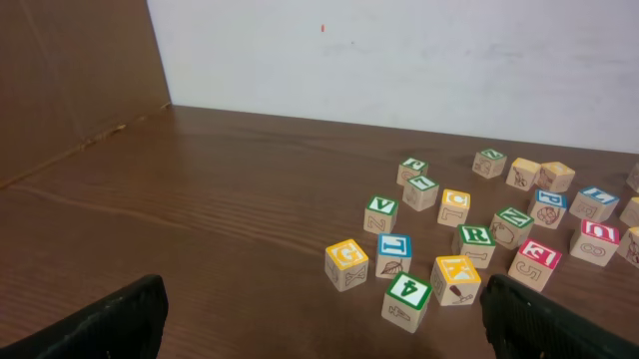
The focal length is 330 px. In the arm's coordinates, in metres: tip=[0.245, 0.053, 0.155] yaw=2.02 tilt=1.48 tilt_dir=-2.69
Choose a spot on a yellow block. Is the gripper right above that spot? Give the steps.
Yellow block: at (456, 200)
Going straight down, the gripper lands: below the picture
Offset right in the picture: about 0.153 m
Offset up in the picture: about 0.234 m
Picture right, in the arm's axes = (cos(yaw), sin(yaw)) = (cos(2.02), sin(2.02)) = (-0.434, 0.901)
Picture up, in the arm's axes = (-sin(yaw), cos(yaw)) = (-0.901, -0.434)
Move = offset right * picture right + offset up * picture up = 0.153 * (-0.434, 0.901) + 0.234 * (-0.901, -0.434) = (-0.277, 0.036) m
Target = tip + move = (0.245, 0.053) + (-0.277, 0.036) = (-0.032, 0.089) m
Distance to move = sqrt((-0.277)^2 + 0.036^2) = 0.279 m
Lined up (within 0.02 m)? 0.279 >= 0.02, so no
